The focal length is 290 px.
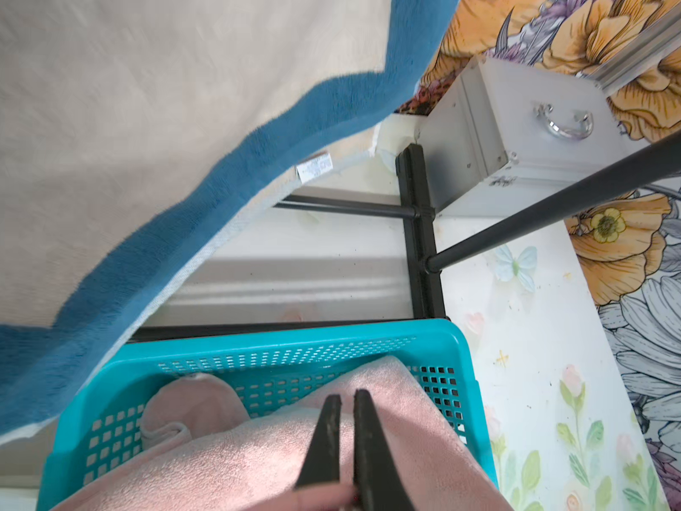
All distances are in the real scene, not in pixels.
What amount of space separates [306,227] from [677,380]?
0.668m

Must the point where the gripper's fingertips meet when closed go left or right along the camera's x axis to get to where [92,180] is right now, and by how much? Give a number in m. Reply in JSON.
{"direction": "left", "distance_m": 0.102}

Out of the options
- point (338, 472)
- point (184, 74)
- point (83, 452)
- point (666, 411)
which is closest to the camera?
point (338, 472)

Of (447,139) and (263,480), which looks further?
(447,139)

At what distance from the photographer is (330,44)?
0.165 m

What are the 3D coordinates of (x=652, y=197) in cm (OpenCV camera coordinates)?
(54.8, -9.6, 48.1)

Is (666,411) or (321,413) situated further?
(666,411)

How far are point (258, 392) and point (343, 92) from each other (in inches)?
11.95

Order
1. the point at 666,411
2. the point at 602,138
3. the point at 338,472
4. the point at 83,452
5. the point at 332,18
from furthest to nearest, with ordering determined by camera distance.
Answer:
the point at 666,411, the point at 602,138, the point at 83,452, the point at 332,18, the point at 338,472

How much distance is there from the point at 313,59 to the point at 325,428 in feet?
0.578

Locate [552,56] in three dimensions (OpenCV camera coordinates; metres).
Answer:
(0.362, -0.317, 0.467)

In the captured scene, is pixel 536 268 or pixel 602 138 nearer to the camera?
pixel 602 138

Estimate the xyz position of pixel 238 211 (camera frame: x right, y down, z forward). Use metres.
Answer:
(-0.078, -0.032, 0.221)

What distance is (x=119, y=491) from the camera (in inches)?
7.59

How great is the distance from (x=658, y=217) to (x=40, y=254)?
769 millimetres

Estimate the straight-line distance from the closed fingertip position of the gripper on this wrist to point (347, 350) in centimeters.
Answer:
23.0

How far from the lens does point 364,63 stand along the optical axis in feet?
0.621

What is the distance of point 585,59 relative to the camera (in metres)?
0.484

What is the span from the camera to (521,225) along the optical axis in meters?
0.263

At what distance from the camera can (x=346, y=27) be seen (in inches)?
6.34

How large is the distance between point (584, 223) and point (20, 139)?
791 mm

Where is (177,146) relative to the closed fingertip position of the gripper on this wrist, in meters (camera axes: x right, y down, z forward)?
(-0.080, -0.096, 0.040)

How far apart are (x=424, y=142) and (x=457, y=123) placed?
0.082m

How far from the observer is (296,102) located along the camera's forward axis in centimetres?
19.0

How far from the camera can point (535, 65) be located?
480 millimetres

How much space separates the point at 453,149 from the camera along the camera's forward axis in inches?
16.55

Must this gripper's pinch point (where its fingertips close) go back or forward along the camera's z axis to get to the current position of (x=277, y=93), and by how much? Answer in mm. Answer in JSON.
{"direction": "forward", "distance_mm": 70}
